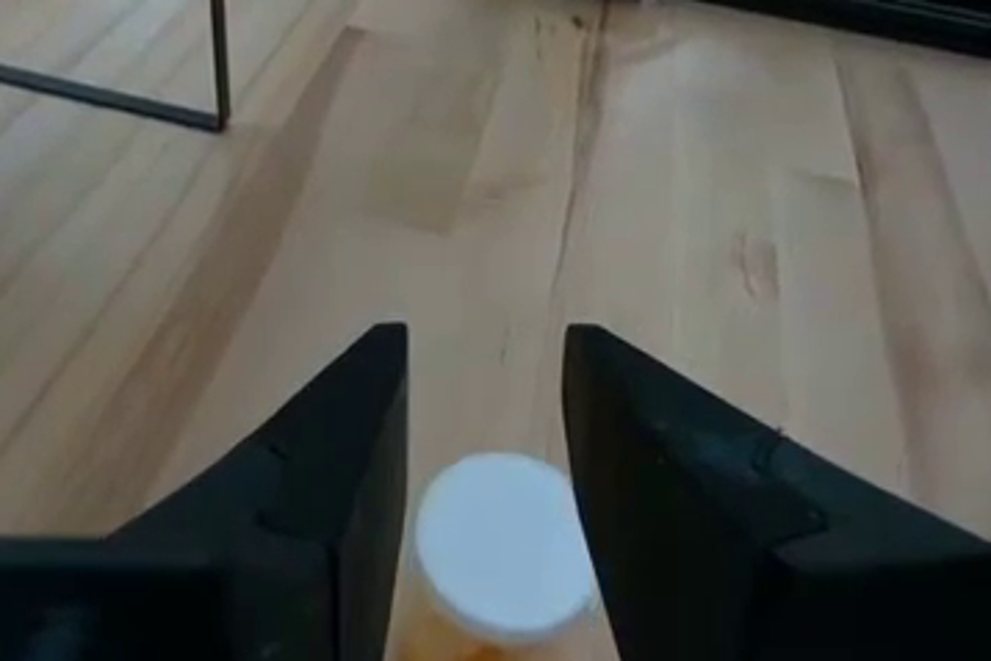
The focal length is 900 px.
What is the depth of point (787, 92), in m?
0.49
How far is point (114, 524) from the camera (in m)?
0.27
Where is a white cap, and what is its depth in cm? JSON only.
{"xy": [502, 551], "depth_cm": 20.4}
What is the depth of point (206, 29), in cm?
48.9
